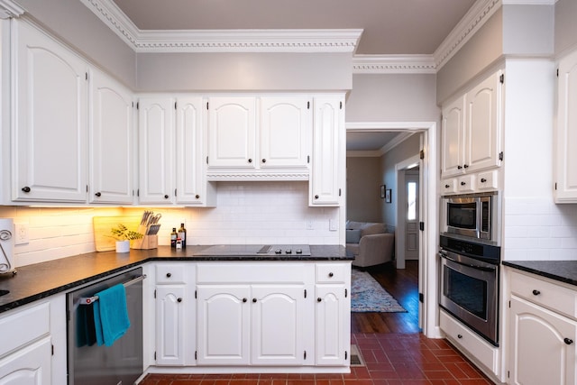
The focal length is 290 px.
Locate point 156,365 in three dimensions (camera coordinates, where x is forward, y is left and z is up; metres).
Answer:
(2.18, 1.00, -1.30)

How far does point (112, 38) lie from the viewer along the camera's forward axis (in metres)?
2.14

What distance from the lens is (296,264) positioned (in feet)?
7.05

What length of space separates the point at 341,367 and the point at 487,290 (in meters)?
1.20

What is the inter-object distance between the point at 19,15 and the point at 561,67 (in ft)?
10.4

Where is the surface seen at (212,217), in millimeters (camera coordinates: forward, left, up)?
(2717, 715, -237)

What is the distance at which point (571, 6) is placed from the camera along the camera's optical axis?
1.81m

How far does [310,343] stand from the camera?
216 centimetres

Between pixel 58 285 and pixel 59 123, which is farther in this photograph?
pixel 59 123

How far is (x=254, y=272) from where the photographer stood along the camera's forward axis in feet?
7.05

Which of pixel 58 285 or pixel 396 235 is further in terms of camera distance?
pixel 396 235

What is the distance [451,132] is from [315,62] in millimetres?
1345

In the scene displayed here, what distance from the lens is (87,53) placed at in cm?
189

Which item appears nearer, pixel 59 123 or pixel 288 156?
pixel 59 123

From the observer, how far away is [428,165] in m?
2.80

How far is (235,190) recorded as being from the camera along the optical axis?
273cm

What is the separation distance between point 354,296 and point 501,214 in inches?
96.1

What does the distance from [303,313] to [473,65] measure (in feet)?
7.49

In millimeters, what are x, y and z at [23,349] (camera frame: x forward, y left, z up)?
(1218, 1113, -660)

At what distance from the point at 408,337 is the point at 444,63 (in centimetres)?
259

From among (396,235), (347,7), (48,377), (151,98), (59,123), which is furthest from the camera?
(396,235)

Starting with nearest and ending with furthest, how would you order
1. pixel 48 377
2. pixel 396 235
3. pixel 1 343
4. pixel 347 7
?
1. pixel 1 343
2. pixel 48 377
3. pixel 347 7
4. pixel 396 235

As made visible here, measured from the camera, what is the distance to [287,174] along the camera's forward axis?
2422mm
